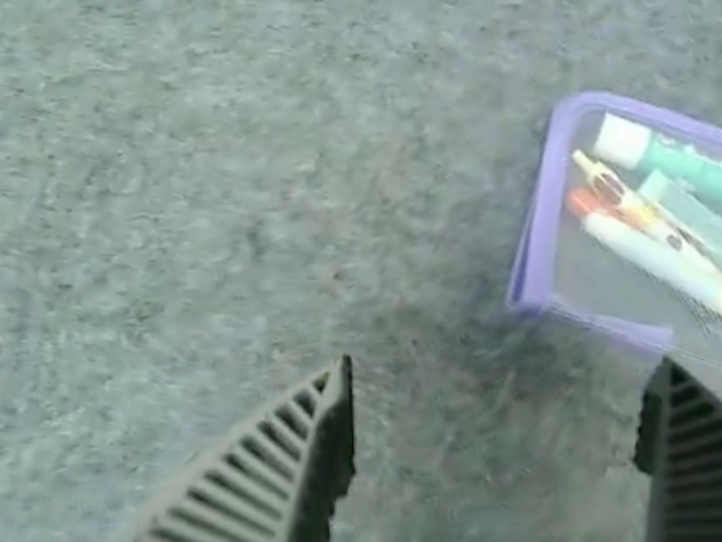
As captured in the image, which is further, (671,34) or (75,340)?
(671,34)

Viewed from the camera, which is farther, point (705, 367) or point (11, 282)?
point (705, 367)

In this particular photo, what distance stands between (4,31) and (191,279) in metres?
0.134

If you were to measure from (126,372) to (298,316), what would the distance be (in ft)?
0.212

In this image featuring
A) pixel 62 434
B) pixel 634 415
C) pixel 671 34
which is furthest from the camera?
pixel 671 34

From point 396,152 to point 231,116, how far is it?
0.234 feet

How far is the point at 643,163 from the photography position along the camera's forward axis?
1.080ft

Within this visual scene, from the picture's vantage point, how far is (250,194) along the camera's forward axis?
316mm

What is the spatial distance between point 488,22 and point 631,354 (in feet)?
0.560

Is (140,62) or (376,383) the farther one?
(140,62)

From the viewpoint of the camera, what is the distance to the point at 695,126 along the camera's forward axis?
13.47 inches

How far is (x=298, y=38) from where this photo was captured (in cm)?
34.7

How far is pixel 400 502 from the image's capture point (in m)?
0.280

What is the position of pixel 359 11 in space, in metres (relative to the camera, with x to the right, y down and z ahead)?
(-0.001, -0.121, 0.358)

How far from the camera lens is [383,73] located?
1.138 feet

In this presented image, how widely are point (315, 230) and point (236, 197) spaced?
0.034 metres

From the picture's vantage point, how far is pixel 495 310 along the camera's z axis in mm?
312

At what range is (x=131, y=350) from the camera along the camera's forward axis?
28.7 cm

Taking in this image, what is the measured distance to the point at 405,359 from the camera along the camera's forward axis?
29.9 centimetres

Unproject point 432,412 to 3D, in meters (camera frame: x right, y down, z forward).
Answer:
(0.027, 0.054, 0.293)

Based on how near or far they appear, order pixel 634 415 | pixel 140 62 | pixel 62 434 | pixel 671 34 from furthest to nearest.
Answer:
pixel 671 34
pixel 140 62
pixel 634 415
pixel 62 434

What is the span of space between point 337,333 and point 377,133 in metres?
0.093

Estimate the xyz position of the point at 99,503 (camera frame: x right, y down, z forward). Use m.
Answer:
(-0.087, 0.078, 0.267)
